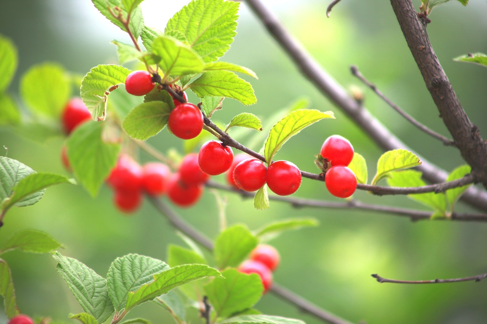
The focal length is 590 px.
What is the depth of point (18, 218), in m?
0.242
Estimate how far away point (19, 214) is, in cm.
24.4
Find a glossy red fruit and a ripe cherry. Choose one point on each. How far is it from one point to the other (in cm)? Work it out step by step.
Glossy red fruit: pixel (74, 114), depth: about 19.4 cm
Ripe cherry: pixel (126, 174), depth: about 19.8 cm
Difference across the image: about 2.6 cm
Depth difference = 19.8 - 19.4 = 0.4 cm
Distance = sqrt(difference across the image^2 + depth difference^2) = sqrt(2.6^2 + 0.4^2) = 2.6 cm
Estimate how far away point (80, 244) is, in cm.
26.2
